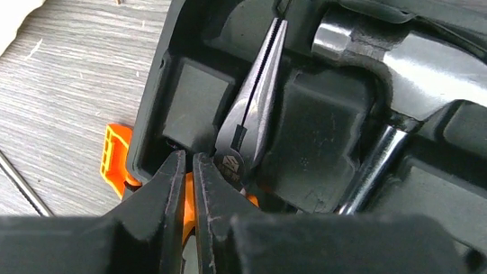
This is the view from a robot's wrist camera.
Which way should the gripper move sideways to back away from the hammer at (x=426, y=73), left or right, from the camera's view? left
Is the statement 'the hammer at (x=426, y=73) is to the left of the gripper, as the camera sees it' false or true? false
